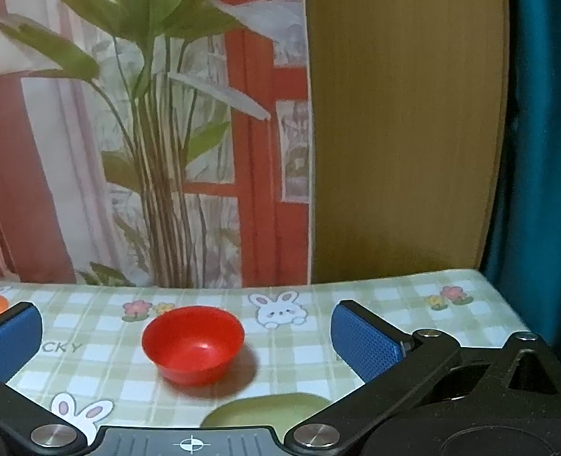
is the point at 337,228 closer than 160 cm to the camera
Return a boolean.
True
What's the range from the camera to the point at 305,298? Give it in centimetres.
66.0 cm or so.
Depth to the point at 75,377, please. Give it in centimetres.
It's roughly 48.1 cm from the lens.
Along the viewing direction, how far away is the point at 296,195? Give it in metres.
It's 0.662 m away.
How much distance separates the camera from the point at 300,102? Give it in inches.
That's 23.6 in.
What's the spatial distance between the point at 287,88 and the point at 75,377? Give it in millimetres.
My estimate is 465 mm.
